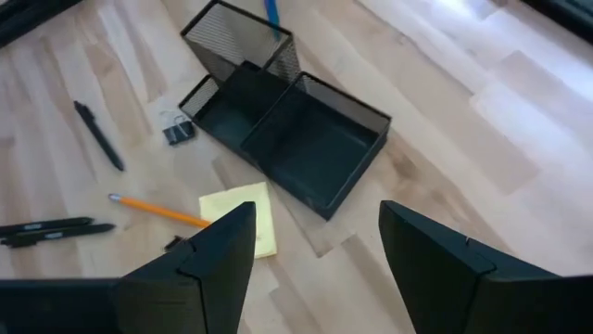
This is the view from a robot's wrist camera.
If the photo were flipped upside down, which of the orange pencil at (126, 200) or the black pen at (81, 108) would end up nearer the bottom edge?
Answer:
The black pen
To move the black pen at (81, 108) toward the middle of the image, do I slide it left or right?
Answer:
Right
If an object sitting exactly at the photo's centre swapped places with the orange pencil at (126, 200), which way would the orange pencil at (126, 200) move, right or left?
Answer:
Right
